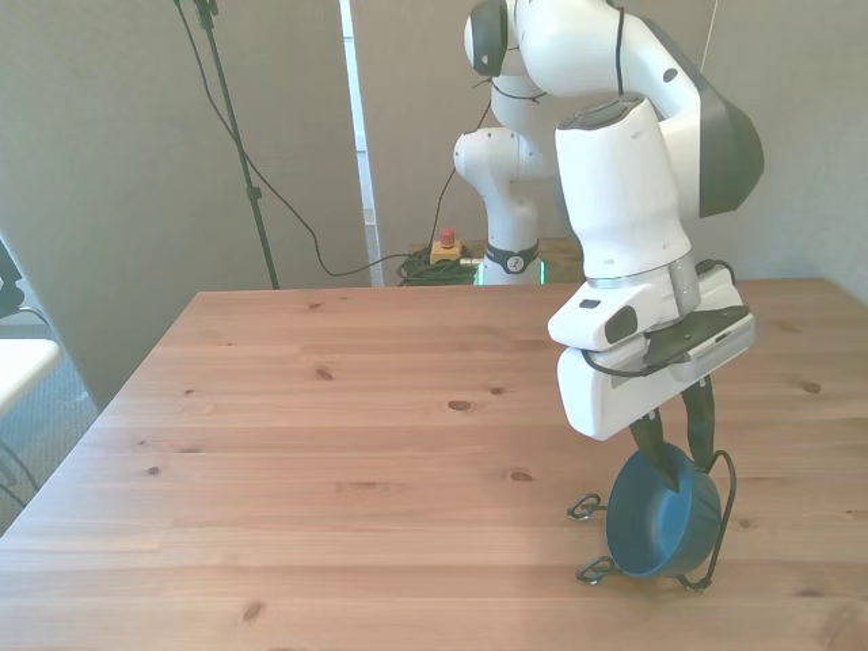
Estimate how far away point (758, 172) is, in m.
0.466
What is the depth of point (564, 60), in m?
0.595
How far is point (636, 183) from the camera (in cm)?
40.1
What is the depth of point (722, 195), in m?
0.469
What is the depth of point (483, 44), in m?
0.742
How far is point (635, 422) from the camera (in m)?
0.474
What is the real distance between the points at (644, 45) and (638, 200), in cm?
25.0
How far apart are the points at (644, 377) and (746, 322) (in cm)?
12.7
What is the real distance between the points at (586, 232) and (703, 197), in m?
0.126
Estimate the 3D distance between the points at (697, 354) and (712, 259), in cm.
9.0
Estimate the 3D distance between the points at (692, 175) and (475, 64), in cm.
43.4
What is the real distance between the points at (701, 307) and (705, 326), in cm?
2.0
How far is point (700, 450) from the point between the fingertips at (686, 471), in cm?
2.5
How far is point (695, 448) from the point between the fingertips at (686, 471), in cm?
2.6
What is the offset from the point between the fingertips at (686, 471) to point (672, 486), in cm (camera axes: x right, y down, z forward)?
-2.4, 0.8, -2.1
